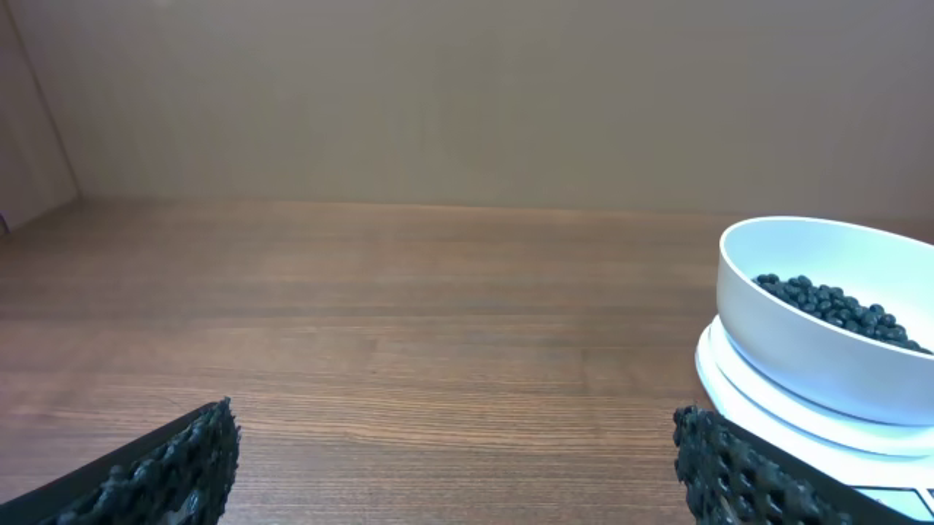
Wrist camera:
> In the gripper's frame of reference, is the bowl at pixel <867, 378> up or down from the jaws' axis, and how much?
down by 85 mm
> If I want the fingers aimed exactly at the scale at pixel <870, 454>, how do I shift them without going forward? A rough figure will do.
right by 228 mm / down by 142 mm
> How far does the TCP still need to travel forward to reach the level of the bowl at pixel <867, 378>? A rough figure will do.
118 mm
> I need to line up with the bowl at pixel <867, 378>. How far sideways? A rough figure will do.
right by 204 mm
